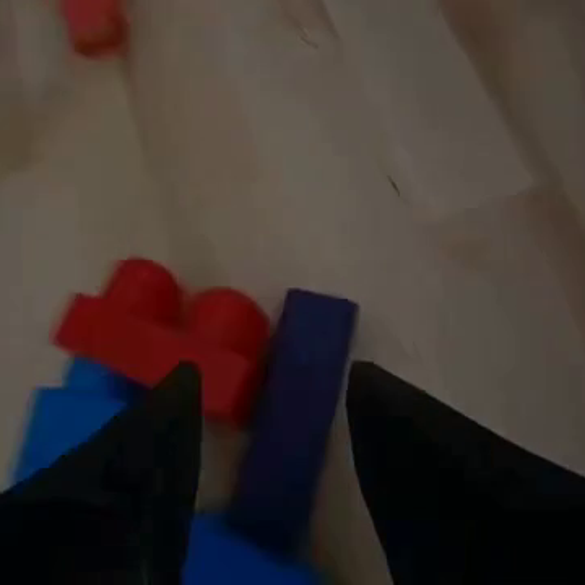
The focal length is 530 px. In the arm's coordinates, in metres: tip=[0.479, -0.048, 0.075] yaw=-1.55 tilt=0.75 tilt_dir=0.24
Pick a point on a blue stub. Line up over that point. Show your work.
Blue stub: at (272, 502)
Where the gripper would land: (305, 426)
Gap right in the image ≈ -0.011 m
Gap up in the image ≈ -0.022 m
Image right, in the arm's axes = (cos(yaw), sin(yaw)) = (cos(-1.55), sin(-1.55)) = (0.021, -1.000)
Image up, in the arm's axes = (-sin(yaw), cos(yaw)) = (1.000, 0.021)
Move = gap right × image right + gap up × image up = -0.011 × (0.021, -1.000) + (-0.022) × (1.000, 0.021) = (-0.022, 0.011) m
New position = tip + move = (0.479, -0.048) + (-0.022, 0.011) = (0.457, -0.037) m
Length of the move = √((-0.022)² + 0.011²) = 0.025 m
Lined up already (within 0.02 m)? 0.025 ≥ 0.02, so no
